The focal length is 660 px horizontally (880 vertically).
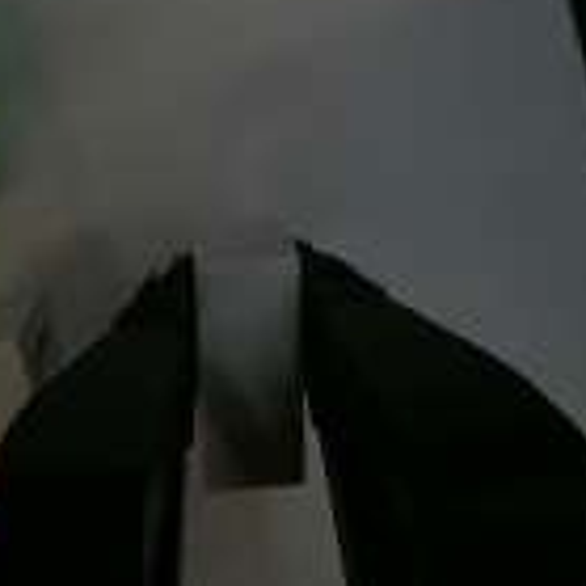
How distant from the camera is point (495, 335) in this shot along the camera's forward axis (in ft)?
0.654

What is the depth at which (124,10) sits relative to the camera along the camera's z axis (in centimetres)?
16.9

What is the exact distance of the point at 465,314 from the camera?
0.646 ft

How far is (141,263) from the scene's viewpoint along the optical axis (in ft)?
0.592

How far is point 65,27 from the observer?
0.168 meters

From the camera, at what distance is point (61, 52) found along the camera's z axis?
168mm
